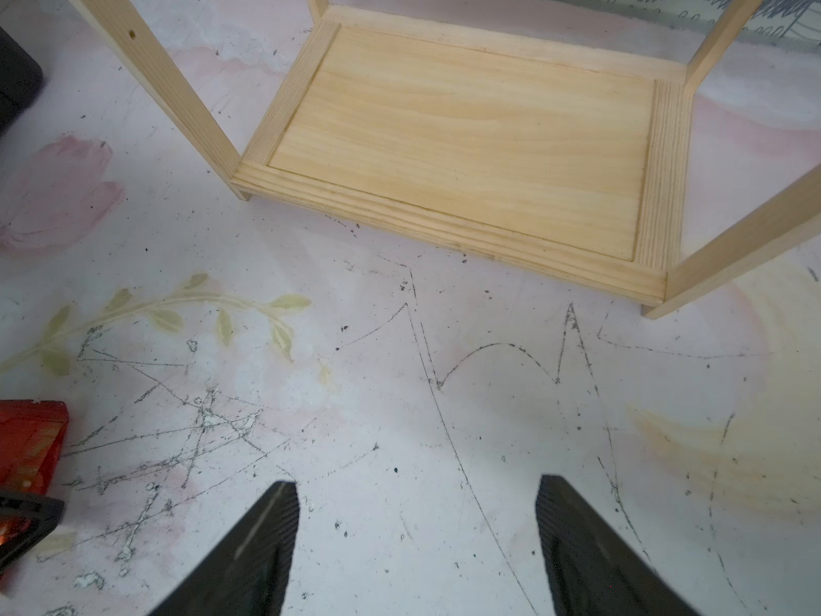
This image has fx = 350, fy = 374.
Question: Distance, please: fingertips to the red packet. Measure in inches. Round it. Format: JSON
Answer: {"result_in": 10}

